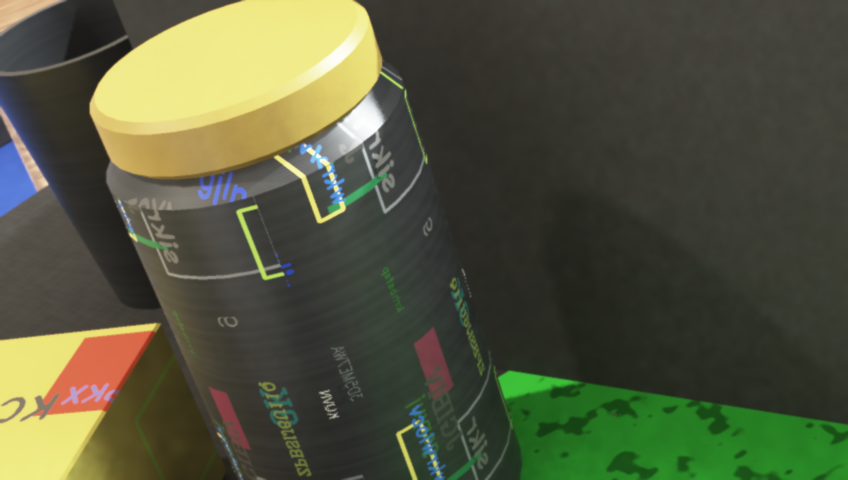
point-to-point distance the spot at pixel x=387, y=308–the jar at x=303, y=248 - 0.028 m.
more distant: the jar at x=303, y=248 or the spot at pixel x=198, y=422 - The spot at pixel x=198, y=422.
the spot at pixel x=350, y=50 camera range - 0.348 m.
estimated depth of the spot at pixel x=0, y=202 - 2.419 m.
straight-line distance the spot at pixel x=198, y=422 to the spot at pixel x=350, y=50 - 0.153 m.
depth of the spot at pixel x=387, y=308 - 0.364 m.
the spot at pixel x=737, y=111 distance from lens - 0.370 m.
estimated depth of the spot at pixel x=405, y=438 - 0.379 m.
